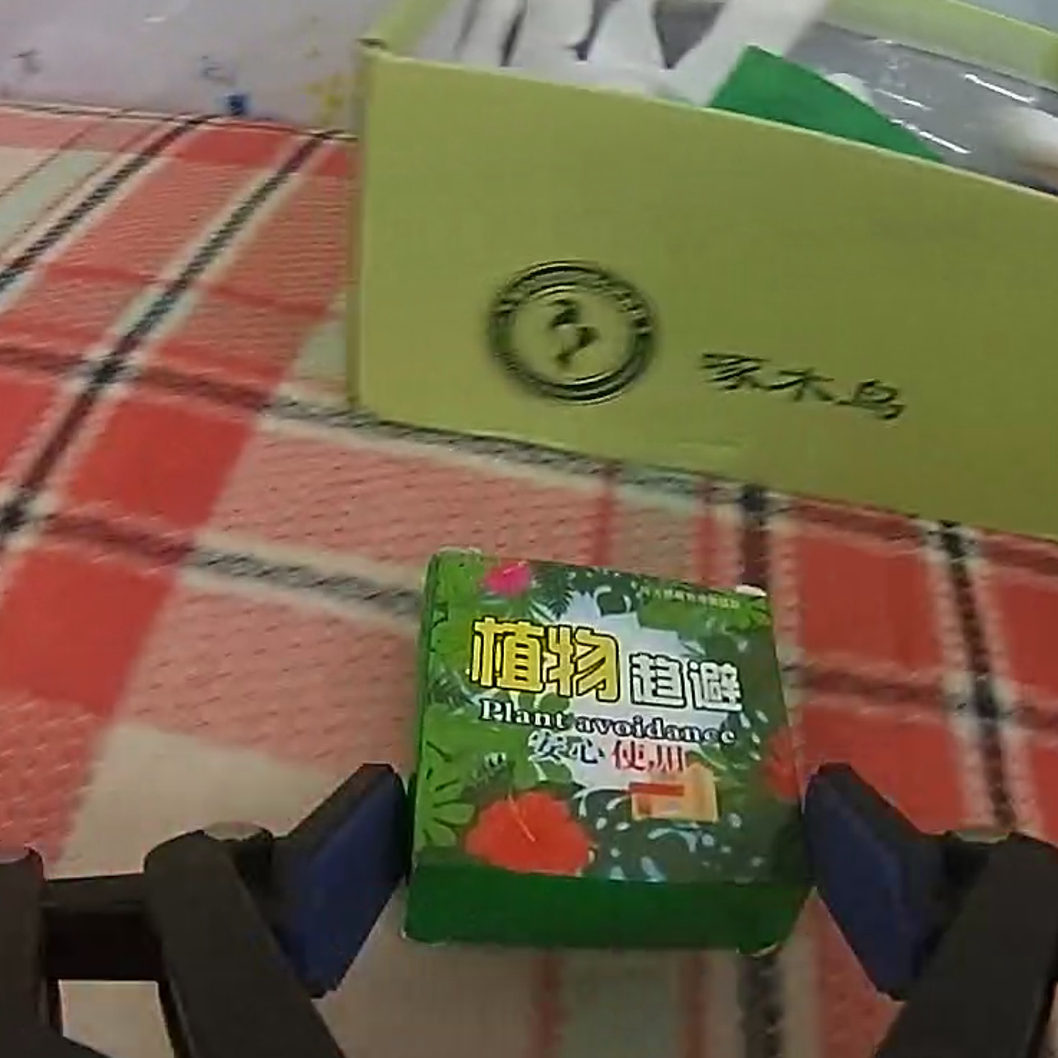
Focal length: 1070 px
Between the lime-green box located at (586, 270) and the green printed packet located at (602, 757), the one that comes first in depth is the green printed packet.
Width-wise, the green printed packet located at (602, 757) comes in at 5.3 cm.
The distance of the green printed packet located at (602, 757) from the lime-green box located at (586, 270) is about 10.3 cm.
